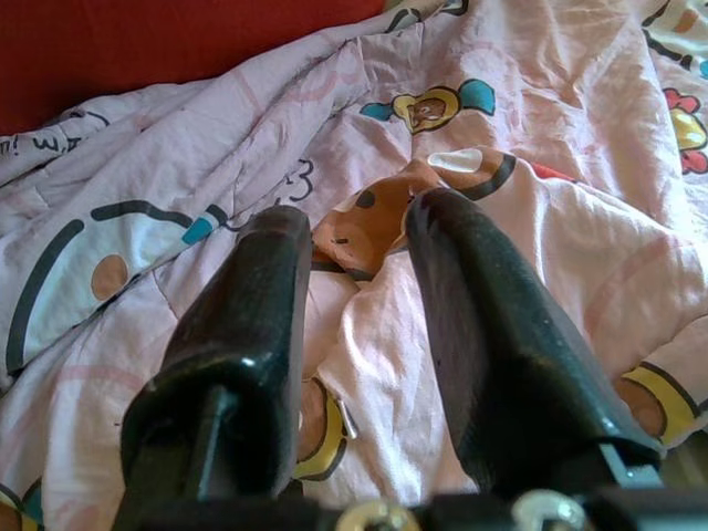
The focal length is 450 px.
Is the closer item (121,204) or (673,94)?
(121,204)

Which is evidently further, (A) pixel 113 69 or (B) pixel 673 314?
(A) pixel 113 69

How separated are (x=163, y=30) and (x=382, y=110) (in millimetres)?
225

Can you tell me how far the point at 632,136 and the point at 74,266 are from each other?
20.55 inches

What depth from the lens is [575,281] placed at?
298 millimetres

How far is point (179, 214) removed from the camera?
367 mm

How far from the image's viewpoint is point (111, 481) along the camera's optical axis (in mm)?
295

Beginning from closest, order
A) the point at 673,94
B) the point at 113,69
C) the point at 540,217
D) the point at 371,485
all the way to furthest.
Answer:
1. the point at 371,485
2. the point at 540,217
3. the point at 113,69
4. the point at 673,94

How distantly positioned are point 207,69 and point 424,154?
241 millimetres

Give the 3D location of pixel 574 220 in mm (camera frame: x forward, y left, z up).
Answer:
(303, -158, 29)

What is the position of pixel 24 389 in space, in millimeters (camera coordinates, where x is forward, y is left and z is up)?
(328, 238, -95)

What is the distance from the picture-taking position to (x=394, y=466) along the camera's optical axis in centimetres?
24.6

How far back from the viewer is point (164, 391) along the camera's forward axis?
0.07 m

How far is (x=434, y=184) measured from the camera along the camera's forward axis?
0.31 metres

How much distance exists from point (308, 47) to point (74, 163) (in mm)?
276

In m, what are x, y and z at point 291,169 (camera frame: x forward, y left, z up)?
(0.433, 0.055, 0.090)

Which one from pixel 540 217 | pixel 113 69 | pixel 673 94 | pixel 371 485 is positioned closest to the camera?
pixel 371 485

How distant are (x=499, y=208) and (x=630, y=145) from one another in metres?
0.23

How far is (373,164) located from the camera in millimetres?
432

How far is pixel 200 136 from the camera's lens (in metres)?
0.39

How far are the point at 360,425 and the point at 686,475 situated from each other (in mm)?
234

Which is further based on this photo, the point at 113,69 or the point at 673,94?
the point at 673,94

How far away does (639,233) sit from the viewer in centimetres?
28.8
